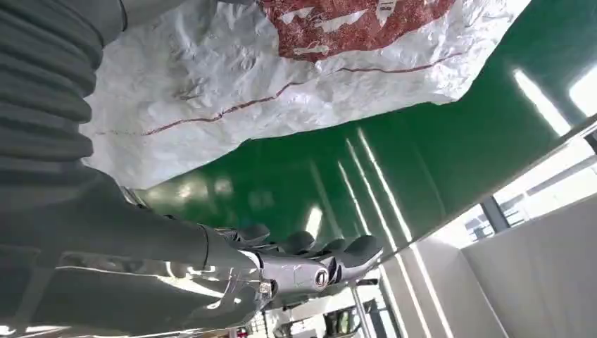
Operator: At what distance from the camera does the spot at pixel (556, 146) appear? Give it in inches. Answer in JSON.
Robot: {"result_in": 25.3}
